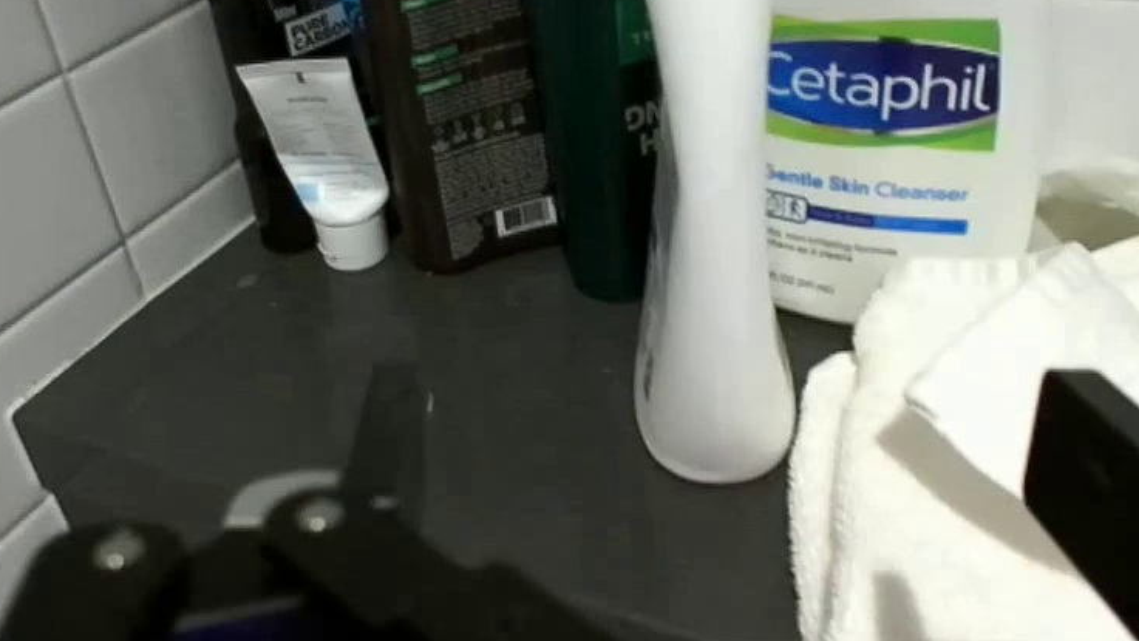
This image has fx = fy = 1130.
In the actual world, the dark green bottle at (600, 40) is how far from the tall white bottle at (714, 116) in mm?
Around 100 millimetres.
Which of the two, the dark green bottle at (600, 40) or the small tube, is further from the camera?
The small tube.
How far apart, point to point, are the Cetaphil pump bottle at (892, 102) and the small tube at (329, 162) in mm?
Around 218 millimetres.
